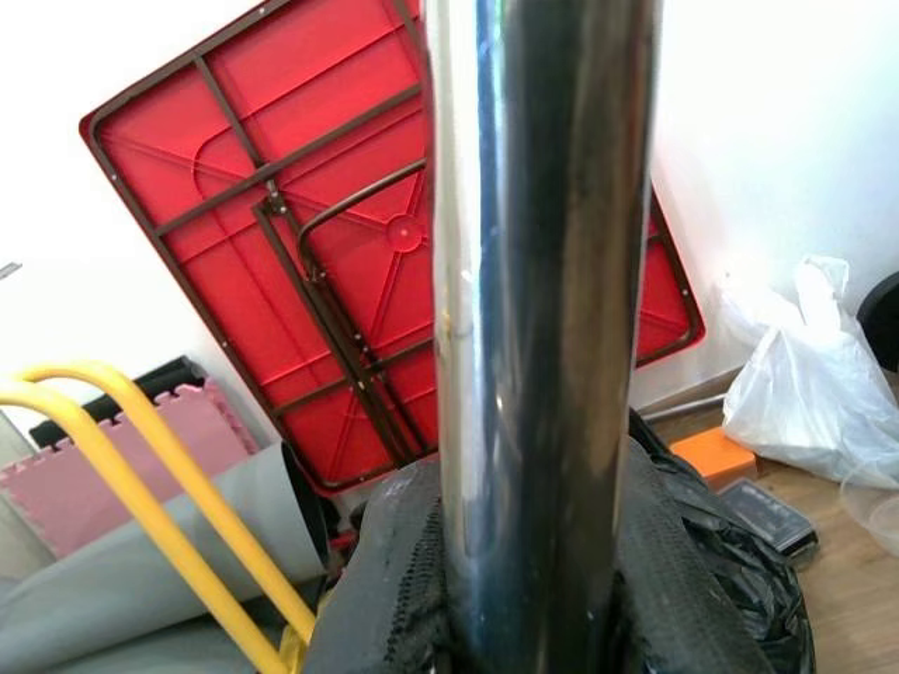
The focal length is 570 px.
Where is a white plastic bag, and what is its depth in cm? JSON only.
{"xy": [809, 400], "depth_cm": 88.5}
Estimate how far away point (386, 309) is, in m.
1.069
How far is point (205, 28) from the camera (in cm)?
98.8
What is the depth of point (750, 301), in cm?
96.6
